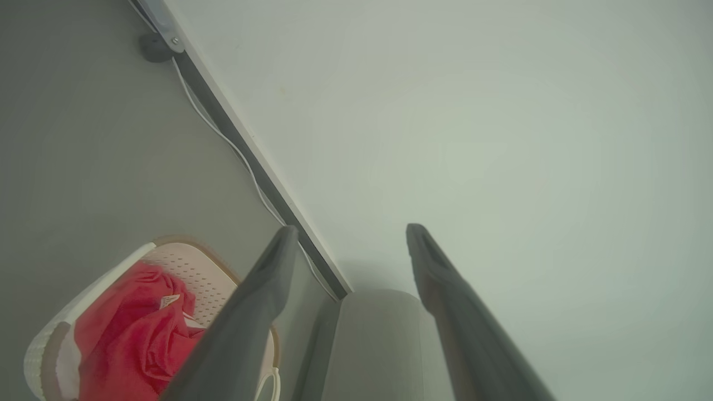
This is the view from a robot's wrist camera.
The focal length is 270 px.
What distance separates pixel (355, 335) from the camera?
A) 69 centimeters B) 40 centimeters
A)
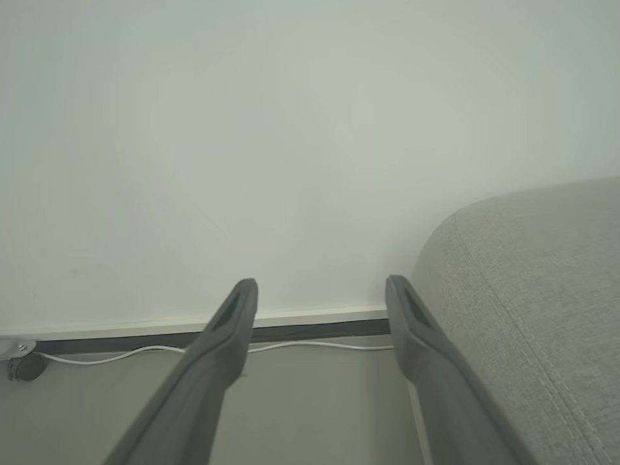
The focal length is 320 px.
What distance separates pixel (266, 231) from the camera?
A) 52 centimeters B) 18 centimeters C) 31 centimeters
A)
